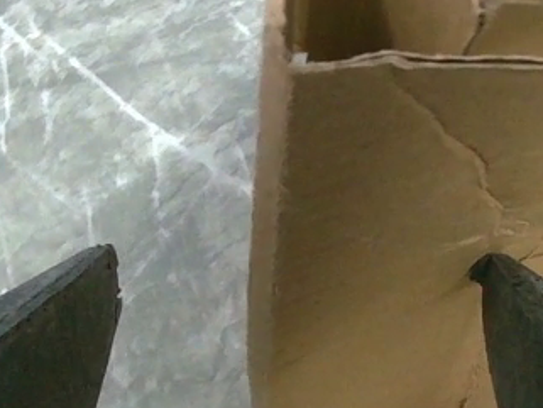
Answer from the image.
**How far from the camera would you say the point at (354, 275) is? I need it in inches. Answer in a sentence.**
Looking through the camera, the point at (354, 275) is about 4.8 in away.

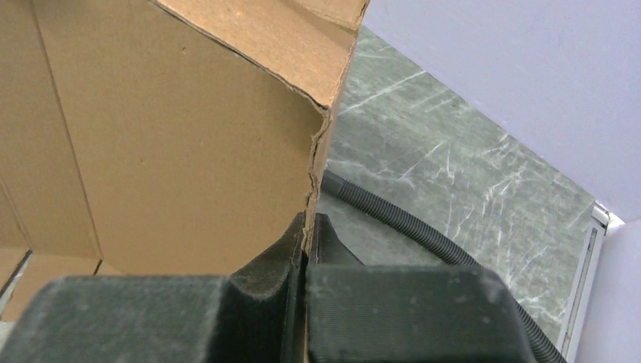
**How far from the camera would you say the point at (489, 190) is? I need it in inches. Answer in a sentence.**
Looking through the camera, the point at (489, 190) is about 17.7 in away.

